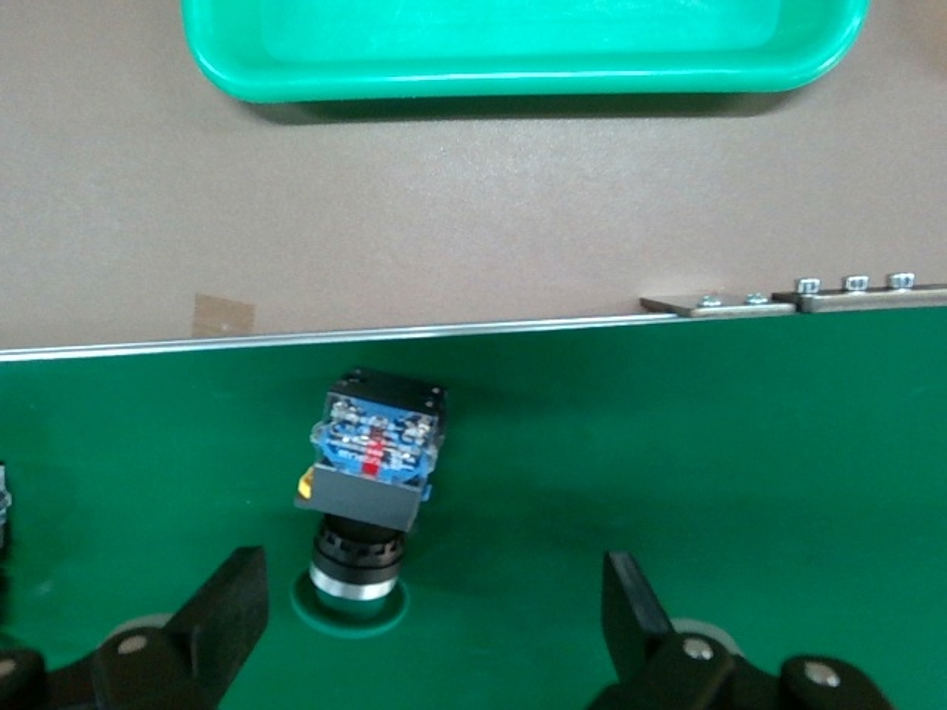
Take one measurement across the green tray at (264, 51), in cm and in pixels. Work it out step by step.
True size ≈ 24.4 cm
Edges: (193, 51), (845, 51)
Size in the image = 845 - 193 = 652 px
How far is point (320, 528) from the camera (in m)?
0.18
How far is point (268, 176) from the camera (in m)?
0.25
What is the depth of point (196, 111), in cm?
25.1
